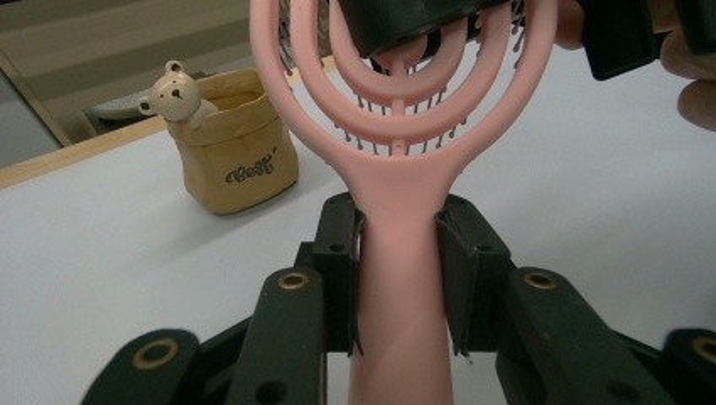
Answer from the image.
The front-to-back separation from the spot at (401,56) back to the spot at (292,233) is 16.2 centimetres.
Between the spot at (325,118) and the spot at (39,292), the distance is 26.0 centimetres.
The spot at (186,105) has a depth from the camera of 20.7 centimetres.
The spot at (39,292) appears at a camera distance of 23.4 centimetres.
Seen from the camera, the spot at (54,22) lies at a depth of 105.7 centimetres.
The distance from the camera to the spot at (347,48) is 8.4 centimetres.
